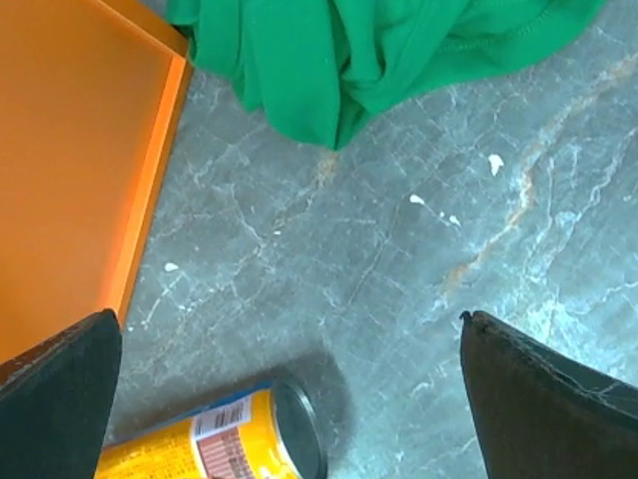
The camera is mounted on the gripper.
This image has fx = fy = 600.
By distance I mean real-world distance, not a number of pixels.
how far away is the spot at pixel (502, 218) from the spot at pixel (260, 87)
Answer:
around 5.9 in
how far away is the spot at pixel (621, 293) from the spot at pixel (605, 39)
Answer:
around 5.3 in
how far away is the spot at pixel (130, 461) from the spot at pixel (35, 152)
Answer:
around 6.8 in
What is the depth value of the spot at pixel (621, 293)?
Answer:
around 12.6 in
